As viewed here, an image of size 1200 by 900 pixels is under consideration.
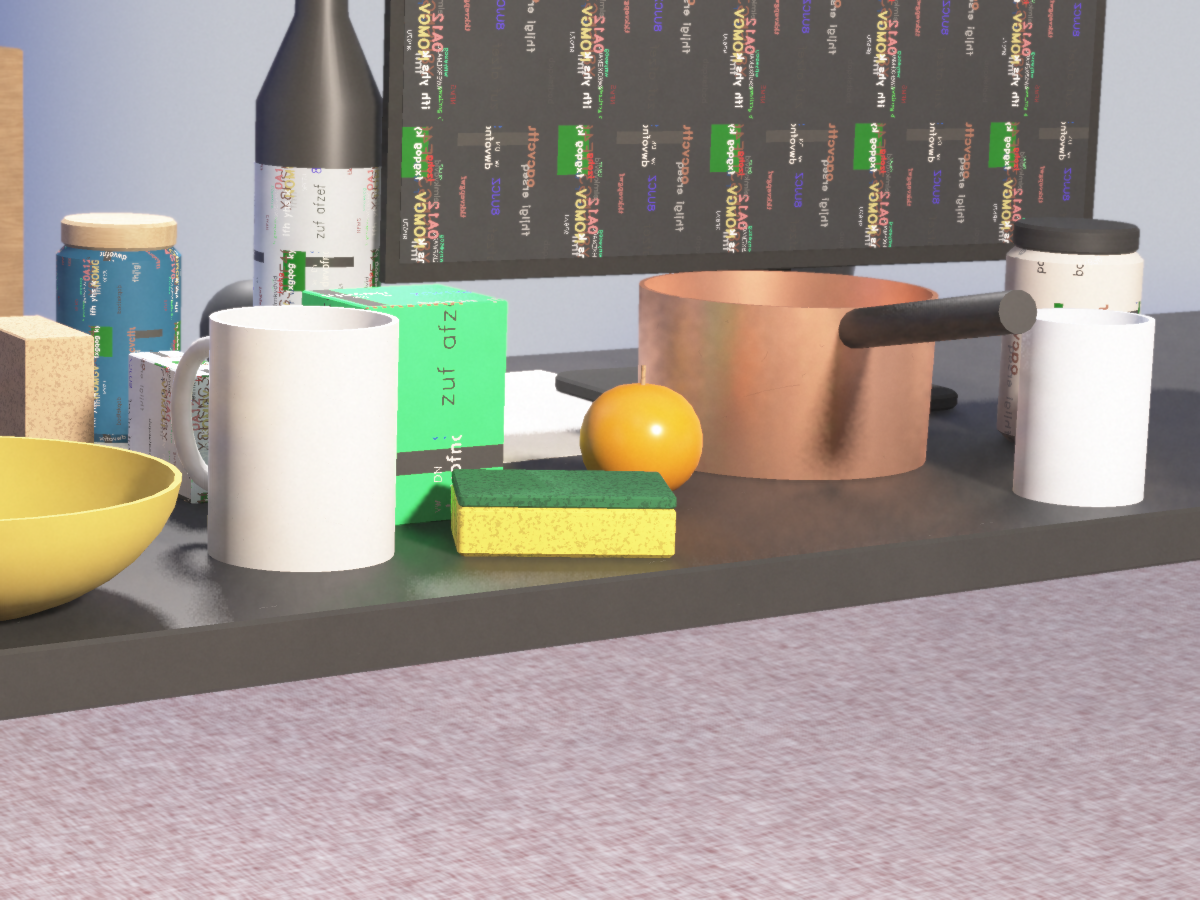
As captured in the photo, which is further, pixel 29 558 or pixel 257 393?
pixel 257 393

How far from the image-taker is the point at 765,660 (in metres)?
4.987

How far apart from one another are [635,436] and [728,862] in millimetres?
2467

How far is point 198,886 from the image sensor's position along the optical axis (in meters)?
3.735

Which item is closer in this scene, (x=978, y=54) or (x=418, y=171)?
(x=418, y=171)

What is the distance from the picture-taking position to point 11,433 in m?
1.438

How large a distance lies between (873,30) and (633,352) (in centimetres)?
31.5

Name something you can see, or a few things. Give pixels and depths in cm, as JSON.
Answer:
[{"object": "jar", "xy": [119, 300], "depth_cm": 162.0}, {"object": "sponge", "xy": [562, 513], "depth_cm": 137.9}]

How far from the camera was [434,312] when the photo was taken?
143.5cm

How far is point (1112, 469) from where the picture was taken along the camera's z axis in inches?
61.02

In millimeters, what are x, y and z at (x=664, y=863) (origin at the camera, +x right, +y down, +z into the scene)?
(86, 549, 3888)

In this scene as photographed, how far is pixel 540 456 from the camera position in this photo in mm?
1642

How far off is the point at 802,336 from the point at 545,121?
0.262 meters

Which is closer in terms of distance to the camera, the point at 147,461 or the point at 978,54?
the point at 147,461

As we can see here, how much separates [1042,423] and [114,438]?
51.3cm

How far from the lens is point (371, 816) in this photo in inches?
159.42

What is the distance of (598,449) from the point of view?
59.51 inches

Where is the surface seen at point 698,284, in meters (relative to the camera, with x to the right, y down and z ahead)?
(0.058, -0.098, 1.727)
